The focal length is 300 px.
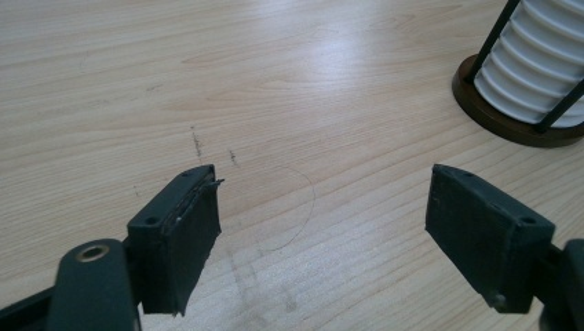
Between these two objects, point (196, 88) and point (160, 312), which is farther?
point (196, 88)

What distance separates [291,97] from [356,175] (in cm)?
8.7

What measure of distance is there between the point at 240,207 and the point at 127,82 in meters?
0.153

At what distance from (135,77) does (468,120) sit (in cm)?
27.4

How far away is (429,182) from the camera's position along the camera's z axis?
199 mm

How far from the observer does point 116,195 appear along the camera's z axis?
0.600 ft

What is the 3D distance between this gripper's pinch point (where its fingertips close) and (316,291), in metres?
0.072

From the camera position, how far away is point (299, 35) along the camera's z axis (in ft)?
0.970

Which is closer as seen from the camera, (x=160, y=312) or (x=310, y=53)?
(x=160, y=312)

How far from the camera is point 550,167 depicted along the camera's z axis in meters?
0.212

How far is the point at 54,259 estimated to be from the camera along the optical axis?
159 mm

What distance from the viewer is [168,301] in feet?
0.223

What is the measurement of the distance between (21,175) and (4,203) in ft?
0.064

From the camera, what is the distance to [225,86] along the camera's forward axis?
246 mm

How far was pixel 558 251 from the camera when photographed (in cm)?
6.5

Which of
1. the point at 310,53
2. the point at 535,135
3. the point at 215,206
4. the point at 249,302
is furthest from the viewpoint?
the point at 310,53

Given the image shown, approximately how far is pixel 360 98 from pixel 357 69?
38 millimetres

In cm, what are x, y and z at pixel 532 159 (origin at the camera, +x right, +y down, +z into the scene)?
(17.5, -0.5, 21.6)

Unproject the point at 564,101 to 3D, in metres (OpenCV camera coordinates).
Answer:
(0.179, -0.042, 0.196)

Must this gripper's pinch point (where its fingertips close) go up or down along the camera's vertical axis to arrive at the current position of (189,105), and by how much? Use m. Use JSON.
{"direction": "up", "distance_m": 0.054}

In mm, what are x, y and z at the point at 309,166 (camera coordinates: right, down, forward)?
(11, 0, 203)

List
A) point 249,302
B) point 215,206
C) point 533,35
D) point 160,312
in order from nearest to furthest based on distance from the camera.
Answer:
point 160,312
point 215,206
point 249,302
point 533,35

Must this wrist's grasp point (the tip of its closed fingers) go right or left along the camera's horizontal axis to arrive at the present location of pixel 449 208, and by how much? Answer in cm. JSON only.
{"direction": "right", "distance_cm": 3.8}

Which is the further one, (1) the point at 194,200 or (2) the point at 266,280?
(2) the point at 266,280

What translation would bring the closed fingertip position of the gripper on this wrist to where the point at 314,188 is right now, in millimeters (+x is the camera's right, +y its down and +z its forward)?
(5, 7, 79)

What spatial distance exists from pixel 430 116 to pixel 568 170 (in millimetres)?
100

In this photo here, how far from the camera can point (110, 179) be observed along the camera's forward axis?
0.620 ft
